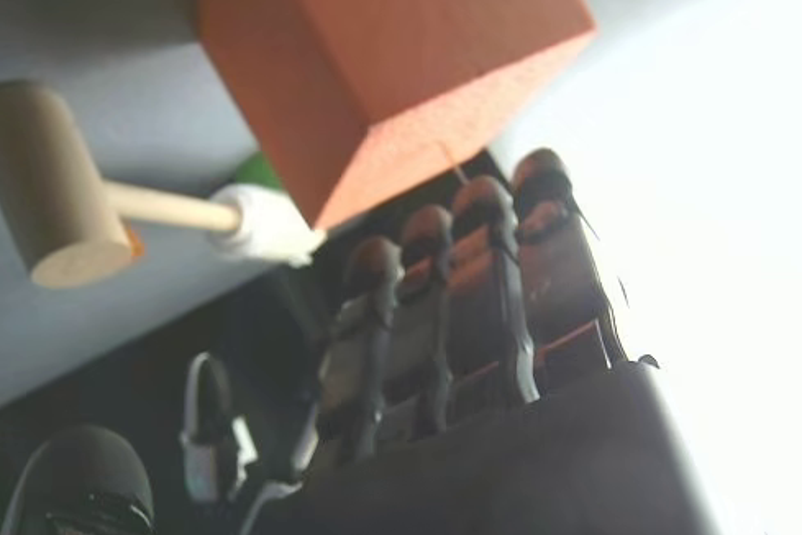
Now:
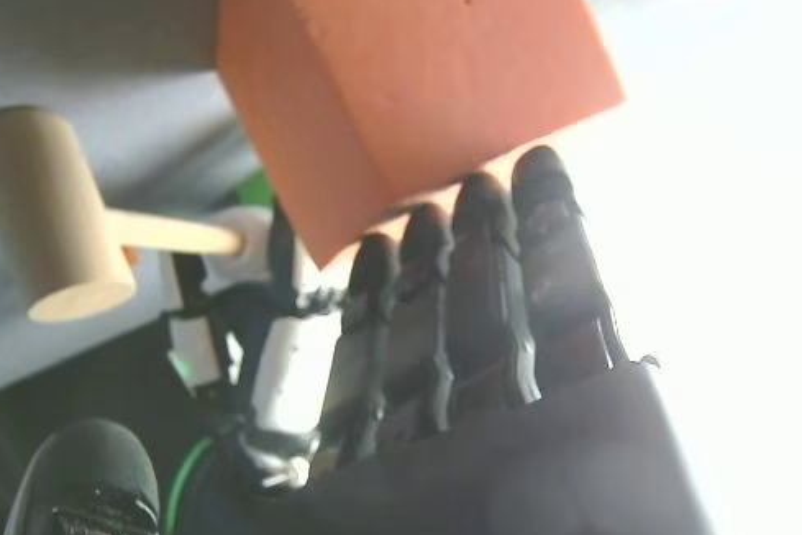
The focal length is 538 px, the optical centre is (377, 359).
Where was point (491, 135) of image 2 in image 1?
[463, 64]
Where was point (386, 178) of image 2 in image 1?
[359, 107]
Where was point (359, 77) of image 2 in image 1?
[329, 14]
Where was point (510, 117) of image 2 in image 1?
[482, 47]
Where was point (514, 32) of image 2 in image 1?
out of view
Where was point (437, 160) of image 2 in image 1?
[409, 89]
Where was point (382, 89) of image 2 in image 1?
[352, 24]
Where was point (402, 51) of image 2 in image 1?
out of view
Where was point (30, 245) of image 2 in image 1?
[29, 209]
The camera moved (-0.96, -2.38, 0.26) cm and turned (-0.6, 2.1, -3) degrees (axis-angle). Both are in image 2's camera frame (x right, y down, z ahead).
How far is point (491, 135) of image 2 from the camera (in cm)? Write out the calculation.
In image 1: (463, 64)
Lens distortion: small
Without the rotation = (463, 64) rotated by (0.6, -2.1, 3) degrees = (459, 63)
Parallax in y = 63 - 135 = -72 px
Pixels from centre = 63 - 359 = -296 px
Depth = (focal length × move down - pixels from centre × move ahead) / parallax = (538 × (-2.38) - (-296) × 0.26) / (-72) = (-1280.44 - (-76.96)) / (-72) = -1203.48 / (-72) = 16.7 cm
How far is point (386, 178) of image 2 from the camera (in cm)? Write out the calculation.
In image 1: (359, 107)
Lens distortion: small
Without the rotation = (359, 107) rotated by (0.6, -2.1, 3) degrees = (353, 99)
Parallax in y = 99 - 178 = -79 px
Pixels from centre = 99 - 359 = -260 px
Depth = (focal length × move down - pixels from centre × move ahead) / parallax = (538 × (-2.38) - (-260) × 0.26) / (-79) = (-1280.44 - (-67.6)) / (-79) = -1212.84 / (-79) = 15.4 cm
